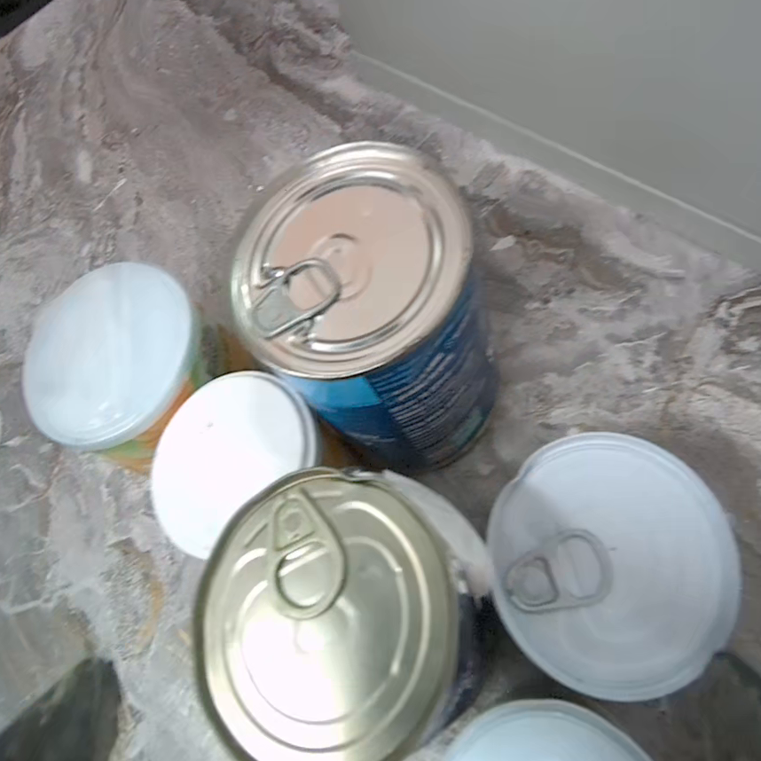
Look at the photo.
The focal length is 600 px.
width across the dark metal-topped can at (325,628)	2.9 inches
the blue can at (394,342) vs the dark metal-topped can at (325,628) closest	the dark metal-topped can
